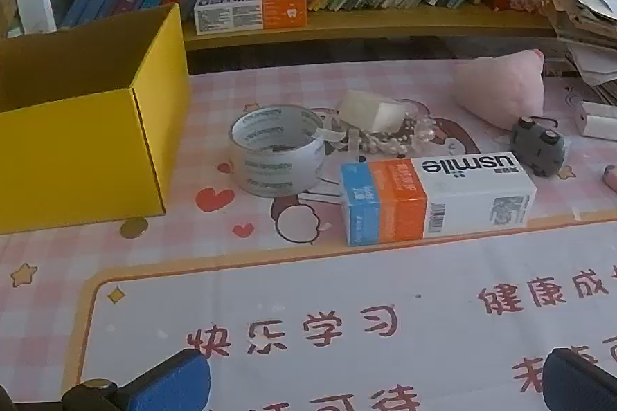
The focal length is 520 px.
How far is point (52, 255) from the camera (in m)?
0.368
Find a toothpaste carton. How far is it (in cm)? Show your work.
Pixel: (477, 192)
Edge pixels: (435, 157), (443, 235)
Apparent size = √((443 − 435)² + (235 − 157)²) = 78 px
Actual size ≈ 6.2 cm
Depth = focal length × actual size ÷ apparent size = 520 × 6.2 ÷ 78 = 41.3 cm
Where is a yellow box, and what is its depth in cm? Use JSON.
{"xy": [53, 130], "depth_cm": 33.3}
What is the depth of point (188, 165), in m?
0.461
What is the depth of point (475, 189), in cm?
38.0
